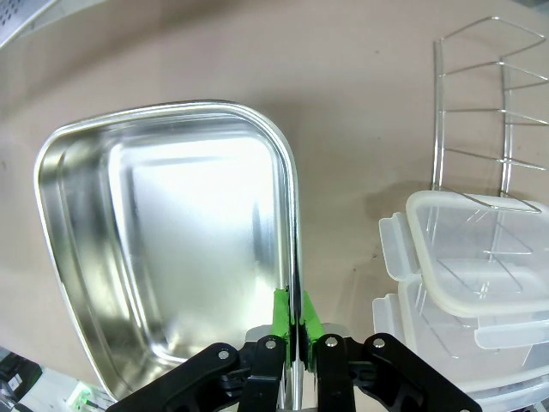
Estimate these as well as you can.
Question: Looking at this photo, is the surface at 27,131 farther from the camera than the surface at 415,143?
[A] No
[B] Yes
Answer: B

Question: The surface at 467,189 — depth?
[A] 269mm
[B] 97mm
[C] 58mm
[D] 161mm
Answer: A

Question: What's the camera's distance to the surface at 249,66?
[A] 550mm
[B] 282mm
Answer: B

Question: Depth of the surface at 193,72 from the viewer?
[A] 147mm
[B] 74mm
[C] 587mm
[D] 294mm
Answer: D

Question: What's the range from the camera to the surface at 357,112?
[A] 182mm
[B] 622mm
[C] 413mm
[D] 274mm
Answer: D

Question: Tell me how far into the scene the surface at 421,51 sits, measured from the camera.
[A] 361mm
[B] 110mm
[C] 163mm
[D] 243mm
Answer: D

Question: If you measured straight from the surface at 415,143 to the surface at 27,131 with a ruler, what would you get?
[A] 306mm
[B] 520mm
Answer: B

